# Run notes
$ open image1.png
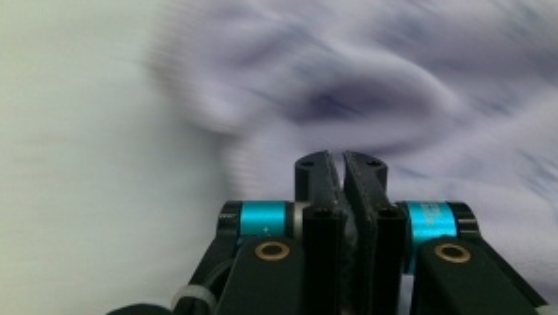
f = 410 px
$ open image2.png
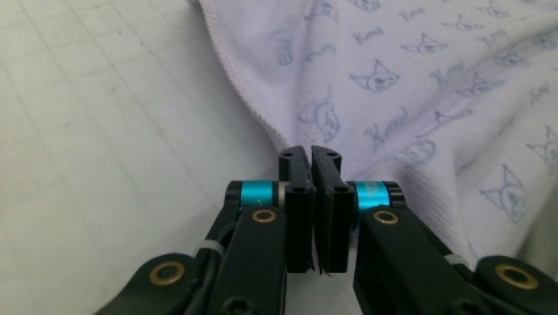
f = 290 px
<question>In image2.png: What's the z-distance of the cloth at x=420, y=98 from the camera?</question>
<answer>Approximately 16.3 centimeters.</answer>
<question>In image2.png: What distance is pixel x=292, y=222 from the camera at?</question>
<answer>It's about 7.8 centimeters away.</answer>
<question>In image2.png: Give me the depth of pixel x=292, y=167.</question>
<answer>Roughly 8.9 centimeters from the viewpoint.</answer>
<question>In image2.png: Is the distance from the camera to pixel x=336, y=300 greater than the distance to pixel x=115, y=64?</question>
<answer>no</answer>
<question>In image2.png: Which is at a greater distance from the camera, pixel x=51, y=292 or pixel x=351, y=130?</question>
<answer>Pixel x=351, y=130 is deeper.</answer>
